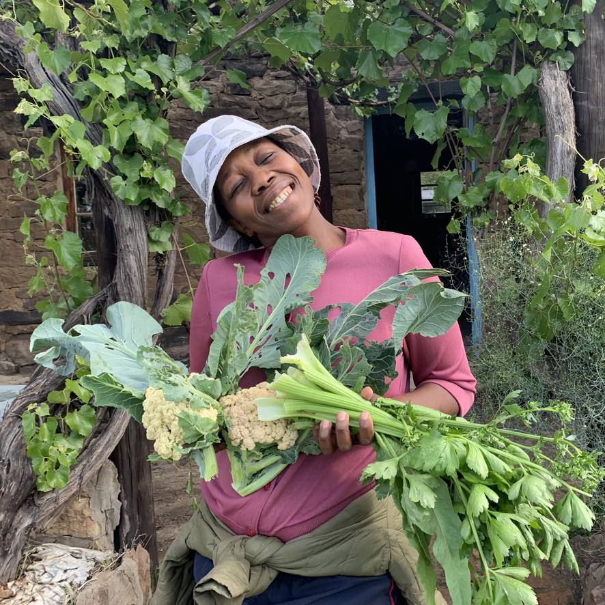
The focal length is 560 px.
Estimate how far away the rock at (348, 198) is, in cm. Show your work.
Edges: (331, 194), (364, 194)
Real size ≈ 27.3 cm
Apparent size = 364 - 331 = 33 px
Depth = focal length × real size / apparent size = 560 × 27.3 / 33 = 463.3 cm
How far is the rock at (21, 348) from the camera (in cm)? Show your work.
Edges: (20, 334), (20, 366)
Real size ≈ 29.1 cm
Apparent size = 366 - 334 = 32 px
Depth = focal length × real size / apparent size = 560 × 29.1 / 32 = 509.2 cm
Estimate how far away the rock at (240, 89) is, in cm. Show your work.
Edges: (228, 86), (250, 90)
Real size ≈ 18.1 cm
Apparent size = √((250 - 228)² + (90 - 86)²) = 22 px
Depth = focal length × real size / apparent size = 560 × 18.1 / 22 = 460.7 cm
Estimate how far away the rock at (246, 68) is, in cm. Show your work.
Edges: (226, 67), (267, 63)
Real size ≈ 33.1 cm
Apparent size = √((267 - 226)² + (67 - 63)²) = 41 px
Depth = focal length × real size / apparent size = 560 × 33.1 / 41 = 452.1 cm
